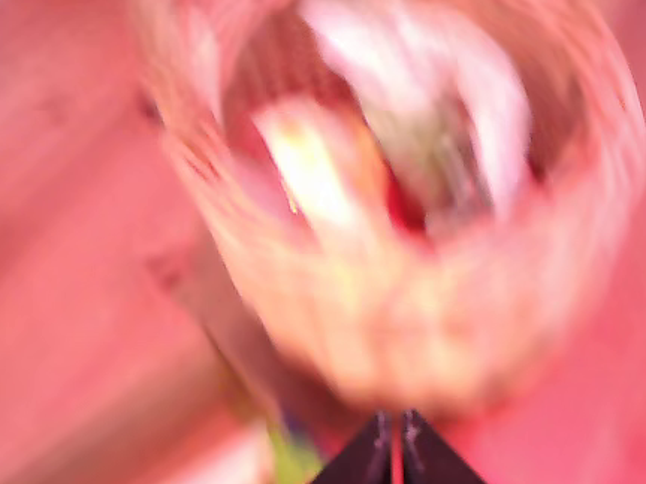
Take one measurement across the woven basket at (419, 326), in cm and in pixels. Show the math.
Real size ~ 17.4 cm
Edge pixels: (206, 220), (632, 83)
Size in the image = sqrt((632 - 206)**2 + (220 - 83)**2) = 447 px
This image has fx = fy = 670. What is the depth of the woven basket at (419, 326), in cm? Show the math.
Distance from the camera = focal length * real size / size in the image = 670 * 17.4 / 447 = 26.1 cm
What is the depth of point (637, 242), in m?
0.361
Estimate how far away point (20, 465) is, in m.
0.331
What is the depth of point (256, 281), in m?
0.257
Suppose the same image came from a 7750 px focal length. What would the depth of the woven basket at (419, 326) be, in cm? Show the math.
Distance from the camera = focal length * real size / size in the image = 7750 * 17.4 / 447 = 301.7 cm
